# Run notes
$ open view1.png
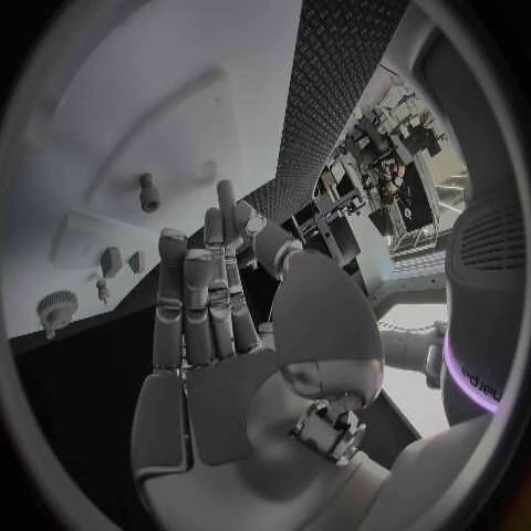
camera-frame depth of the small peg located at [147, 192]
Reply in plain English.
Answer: The picture puts the small peg located at [147, 192] at a depth of 7.2 cm.
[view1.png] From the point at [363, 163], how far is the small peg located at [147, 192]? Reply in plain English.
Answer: The actual distance between the point at [363, 163] and the small peg located at [147, 192] is close to 251.7 cm.
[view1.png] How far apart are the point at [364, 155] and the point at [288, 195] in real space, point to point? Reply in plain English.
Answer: Straight-line distance, the point at [364, 155] to the point at [288, 195]: 224.5 cm.
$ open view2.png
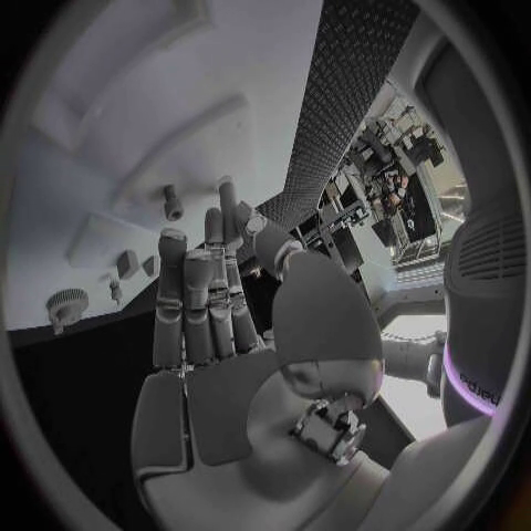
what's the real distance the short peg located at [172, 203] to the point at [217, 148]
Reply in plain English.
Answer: Taking depth into account, the short peg located at [172, 203] and the point at [217, 148] are 4.4 cm apart.
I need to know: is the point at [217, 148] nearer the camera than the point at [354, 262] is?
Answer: yes
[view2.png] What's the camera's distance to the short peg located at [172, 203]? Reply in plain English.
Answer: The depth of the short peg located at [172, 203] is 8.7 cm.
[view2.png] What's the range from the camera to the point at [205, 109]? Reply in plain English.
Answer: The depth of the point at [205, 109] is 6.4 cm.
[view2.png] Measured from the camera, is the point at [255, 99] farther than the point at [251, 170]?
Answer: no
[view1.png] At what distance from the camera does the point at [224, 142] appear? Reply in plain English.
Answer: The point at [224, 142] lies at roughly 10.2 cm from the camera.
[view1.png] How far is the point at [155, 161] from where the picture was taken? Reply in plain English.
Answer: The point at [155, 161] has a depth from the camera of 7.3 cm.
